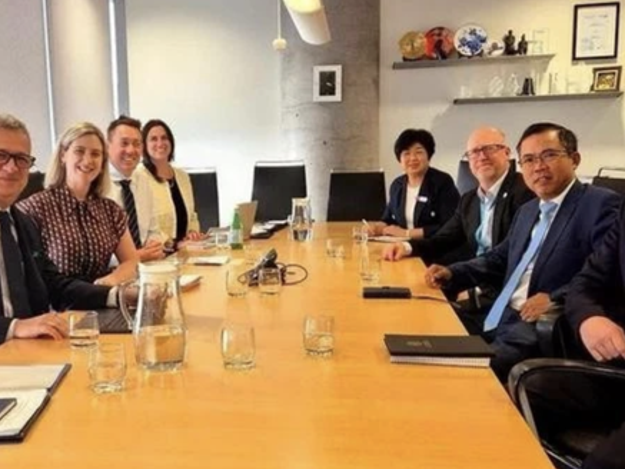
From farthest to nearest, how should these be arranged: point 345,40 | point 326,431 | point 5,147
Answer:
point 345,40 → point 5,147 → point 326,431

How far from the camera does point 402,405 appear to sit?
46.7 inches

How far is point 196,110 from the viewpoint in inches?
264

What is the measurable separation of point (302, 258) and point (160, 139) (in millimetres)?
1614

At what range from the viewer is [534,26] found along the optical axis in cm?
631

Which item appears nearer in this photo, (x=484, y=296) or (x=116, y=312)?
(x=116, y=312)

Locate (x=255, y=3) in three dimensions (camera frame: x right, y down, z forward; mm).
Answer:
(-579, -2292, 6551)

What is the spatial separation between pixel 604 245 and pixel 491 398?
115 centimetres

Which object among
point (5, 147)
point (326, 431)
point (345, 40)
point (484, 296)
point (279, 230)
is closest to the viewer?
point (326, 431)

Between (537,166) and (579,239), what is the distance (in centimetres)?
35

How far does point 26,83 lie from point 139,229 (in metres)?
2.09

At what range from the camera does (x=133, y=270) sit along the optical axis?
2551 mm

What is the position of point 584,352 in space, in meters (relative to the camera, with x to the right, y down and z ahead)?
(0.85, 0.37, 2.21)

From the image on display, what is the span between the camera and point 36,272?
6.56ft

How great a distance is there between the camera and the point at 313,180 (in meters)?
6.27

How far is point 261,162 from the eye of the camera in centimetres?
645

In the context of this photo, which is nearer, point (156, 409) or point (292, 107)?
point (156, 409)

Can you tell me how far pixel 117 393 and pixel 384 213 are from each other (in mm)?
4084

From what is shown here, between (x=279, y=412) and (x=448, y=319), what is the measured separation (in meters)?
0.83

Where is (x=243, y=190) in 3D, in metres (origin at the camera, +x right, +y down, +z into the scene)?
(-0.72, -0.45, 6.81)

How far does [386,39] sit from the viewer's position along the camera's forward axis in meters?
6.39

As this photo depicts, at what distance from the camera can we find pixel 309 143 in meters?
6.29
